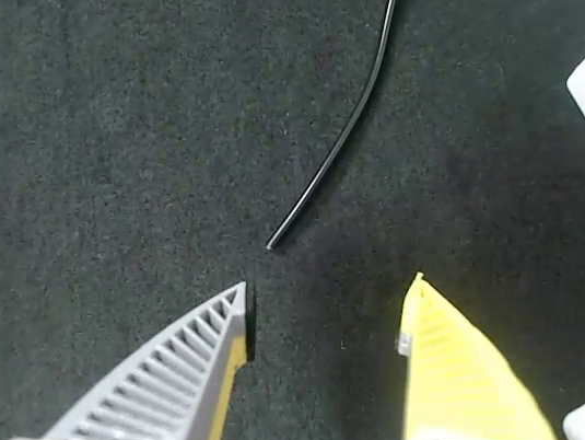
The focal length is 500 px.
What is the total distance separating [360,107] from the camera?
0.560 ft

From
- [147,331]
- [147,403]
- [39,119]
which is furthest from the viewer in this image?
[39,119]

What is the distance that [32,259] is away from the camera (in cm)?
17.3

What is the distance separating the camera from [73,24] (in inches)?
7.54

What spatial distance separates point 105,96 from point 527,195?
0.495ft

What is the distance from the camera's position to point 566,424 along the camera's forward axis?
140mm

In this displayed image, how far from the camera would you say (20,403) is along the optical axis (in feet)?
0.537

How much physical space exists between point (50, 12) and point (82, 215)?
0.278 ft

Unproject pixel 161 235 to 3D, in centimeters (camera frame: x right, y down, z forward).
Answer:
(-4.5, 0.5, 17.0)

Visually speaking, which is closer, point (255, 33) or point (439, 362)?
point (439, 362)

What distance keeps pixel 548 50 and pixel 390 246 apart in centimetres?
8.5

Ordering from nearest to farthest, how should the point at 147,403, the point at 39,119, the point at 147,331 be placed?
the point at 147,403, the point at 147,331, the point at 39,119

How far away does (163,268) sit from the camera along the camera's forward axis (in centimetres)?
16.8

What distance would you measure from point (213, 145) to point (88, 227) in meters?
0.053

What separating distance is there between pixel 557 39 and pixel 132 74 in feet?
0.490

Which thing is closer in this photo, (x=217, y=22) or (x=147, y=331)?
(x=147, y=331)

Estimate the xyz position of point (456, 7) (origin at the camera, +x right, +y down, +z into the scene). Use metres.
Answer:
(0.057, -0.074, 0.177)

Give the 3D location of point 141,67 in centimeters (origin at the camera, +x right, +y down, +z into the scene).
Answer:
(-5.6, -5.7, 18.5)

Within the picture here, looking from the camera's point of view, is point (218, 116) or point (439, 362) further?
point (218, 116)

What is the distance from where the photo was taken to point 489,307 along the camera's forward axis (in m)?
0.155

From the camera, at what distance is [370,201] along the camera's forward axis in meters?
0.166

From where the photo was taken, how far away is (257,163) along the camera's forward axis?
0.172 m

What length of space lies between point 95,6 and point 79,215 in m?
0.083
